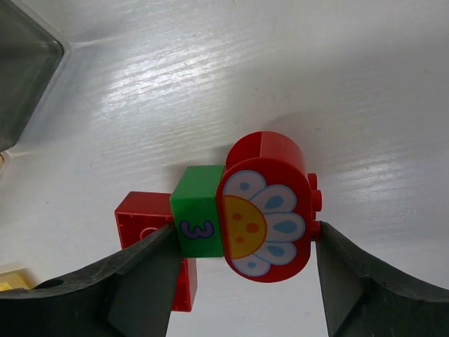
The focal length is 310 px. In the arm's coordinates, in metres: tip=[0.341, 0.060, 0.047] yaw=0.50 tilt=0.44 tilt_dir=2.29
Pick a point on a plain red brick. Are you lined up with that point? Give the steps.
Plain red brick: at (139, 223)
Where the gripper would land: (249, 228)
Gap right in the image ≈ -0.055 m
Gap up in the image ≈ -0.001 m
Image right, in the arm's axes = (cos(yaw), sin(yaw)) = (cos(0.50), sin(0.50)) = (0.878, 0.479)
Image up, in the arm's axes = (-sin(yaw), cos(yaw)) = (-0.479, 0.878)
Move = gap right × image right + gap up × image up = -0.055 × (0.878, 0.479) + (-0.001) × (-0.479, 0.878) = (-0.048, -0.027) m
New position = tip + move = (0.341, 0.060) + (-0.048, -0.027) = (0.293, 0.033) m
Length of the move = √((-0.048)² + (-0.027)²) = 0.055 m
Lined up (within 0.02 m)? 0.055 ≥ 0.02, so no
